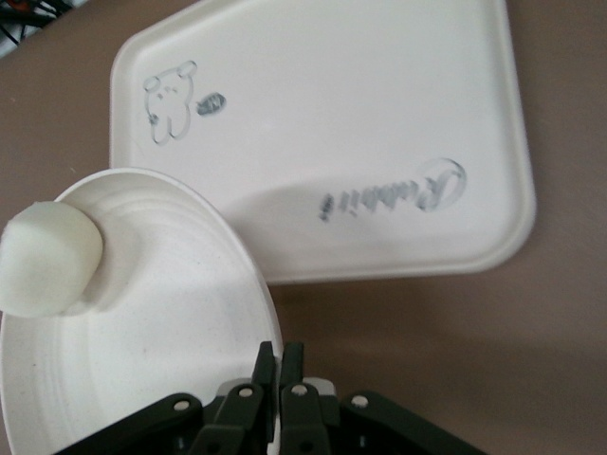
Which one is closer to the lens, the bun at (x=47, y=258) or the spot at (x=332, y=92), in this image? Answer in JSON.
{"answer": "bun at (x=47, y=258)"}
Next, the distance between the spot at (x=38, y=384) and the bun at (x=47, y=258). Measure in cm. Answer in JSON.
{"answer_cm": 8}
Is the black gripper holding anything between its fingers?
No, nothing visible.
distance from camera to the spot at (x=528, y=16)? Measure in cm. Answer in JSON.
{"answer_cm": 19}
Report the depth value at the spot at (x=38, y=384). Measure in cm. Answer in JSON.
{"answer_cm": 21}
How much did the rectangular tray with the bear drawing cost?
Can't tell from the photo.
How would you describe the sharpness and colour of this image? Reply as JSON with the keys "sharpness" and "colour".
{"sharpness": "slightly soft", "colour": "muted"}
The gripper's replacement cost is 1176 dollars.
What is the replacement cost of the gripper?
1176 dollars
